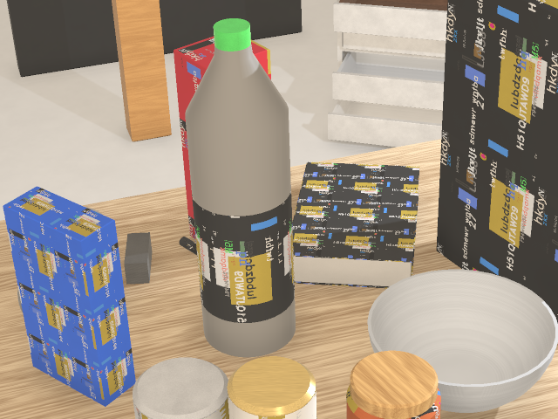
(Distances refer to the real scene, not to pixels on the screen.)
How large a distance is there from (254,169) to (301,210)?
257 millimetres

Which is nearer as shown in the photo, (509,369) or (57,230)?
(57,230)

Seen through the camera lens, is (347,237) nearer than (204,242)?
No

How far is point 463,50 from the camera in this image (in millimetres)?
1079

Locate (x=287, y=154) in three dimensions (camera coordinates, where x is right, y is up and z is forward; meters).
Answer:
(0.007, 0.047, 1.009)

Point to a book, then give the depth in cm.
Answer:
[355,224], 120.9 cm

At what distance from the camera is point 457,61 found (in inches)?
42.99

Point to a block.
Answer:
(138, 258)

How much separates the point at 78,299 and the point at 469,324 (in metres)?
0.36

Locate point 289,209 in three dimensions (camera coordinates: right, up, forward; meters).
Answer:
(0.010, 0.000, 1.040)

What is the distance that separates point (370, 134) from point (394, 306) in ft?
5.34

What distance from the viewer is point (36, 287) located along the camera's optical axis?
1020 millimetres

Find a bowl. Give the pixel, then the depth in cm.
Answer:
(468,334), 108.7 cm

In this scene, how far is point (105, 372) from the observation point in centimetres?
102.2

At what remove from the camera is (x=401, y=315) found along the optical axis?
3.534ft

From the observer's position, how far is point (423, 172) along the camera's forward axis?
4.457ft

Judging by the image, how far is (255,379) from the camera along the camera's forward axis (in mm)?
878

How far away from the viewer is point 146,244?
3.960ft

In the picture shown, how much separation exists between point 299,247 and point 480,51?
0.879 feet

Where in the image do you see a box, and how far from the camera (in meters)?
[71,293], 0.987 meters

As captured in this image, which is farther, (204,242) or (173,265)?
(173,265)
